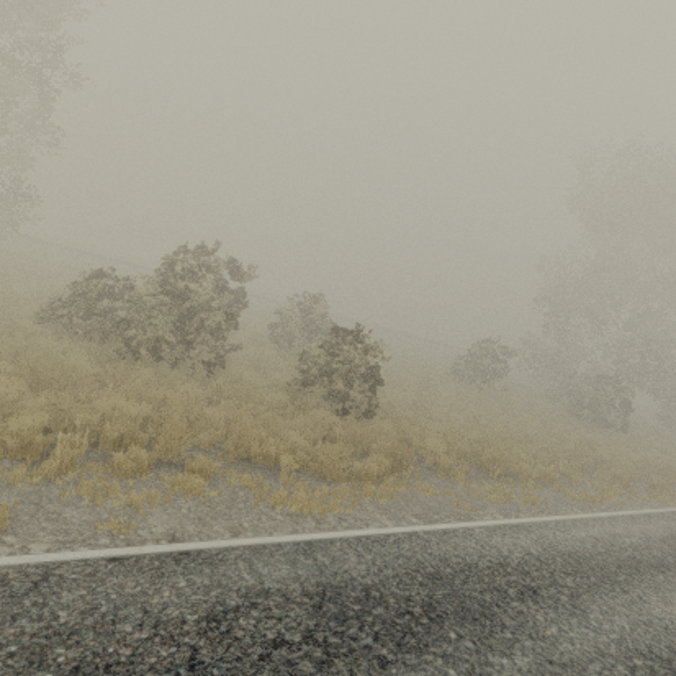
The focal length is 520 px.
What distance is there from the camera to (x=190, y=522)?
22.7 ft

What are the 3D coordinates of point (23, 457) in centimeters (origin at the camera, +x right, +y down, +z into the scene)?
(-405, 148, 742)

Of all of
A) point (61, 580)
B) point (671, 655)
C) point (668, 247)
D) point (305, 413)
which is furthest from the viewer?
point (668, 247)

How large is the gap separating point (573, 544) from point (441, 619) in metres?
4.50

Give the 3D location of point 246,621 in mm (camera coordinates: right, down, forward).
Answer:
(-770, 2427, 5020)

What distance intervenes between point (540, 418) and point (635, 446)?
14.2ft

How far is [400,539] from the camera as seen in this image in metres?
7.62

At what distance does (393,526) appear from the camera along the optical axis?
834 cm

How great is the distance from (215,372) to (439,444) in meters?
6.42

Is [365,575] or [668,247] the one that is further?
[668,247]

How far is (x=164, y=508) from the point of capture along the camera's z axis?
712 cm

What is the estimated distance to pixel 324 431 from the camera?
1266cm

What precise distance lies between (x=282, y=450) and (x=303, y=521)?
6.73 ft

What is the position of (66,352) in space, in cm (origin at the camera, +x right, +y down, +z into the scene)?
(-636, 24, 1307)

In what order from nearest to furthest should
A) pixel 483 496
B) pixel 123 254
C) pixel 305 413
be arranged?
pixel 483 496, pixel 305 413, pixel 123 254

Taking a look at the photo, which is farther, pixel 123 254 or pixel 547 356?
pixel 123 254

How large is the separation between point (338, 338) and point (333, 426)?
2859mm

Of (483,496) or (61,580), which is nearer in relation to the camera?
(61,580)

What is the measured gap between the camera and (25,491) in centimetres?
663

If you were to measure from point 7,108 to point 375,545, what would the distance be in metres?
23.2

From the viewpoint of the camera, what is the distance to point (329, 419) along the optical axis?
12936mm

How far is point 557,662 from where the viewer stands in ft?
18.2
